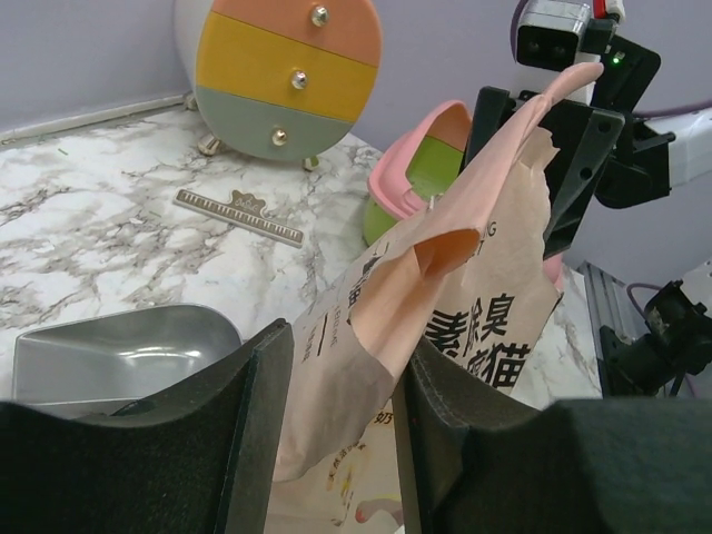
how much farther is the small toothed metal strip at pixel (239, 214) compared to the point at (603, 127)
Use inches. Answer: Approx. 7.8 inches
Report the depth value at the point at (458, 139). Use inches. Answer: Approx. 30.0 inches
How much farther than the point at (209, 97) is the point at (610, 312) from the camera in inches? Answer: Approx. 9.4 inches
